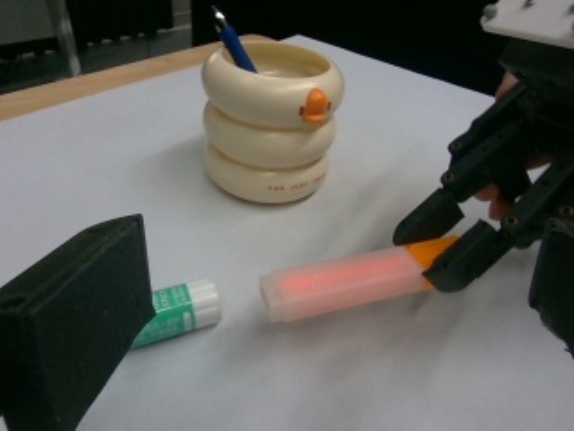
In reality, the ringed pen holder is 96 millimeters wide.
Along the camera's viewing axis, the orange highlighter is 181 millimeters out.
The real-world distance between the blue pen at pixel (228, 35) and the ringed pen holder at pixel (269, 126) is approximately 75 millimeters.
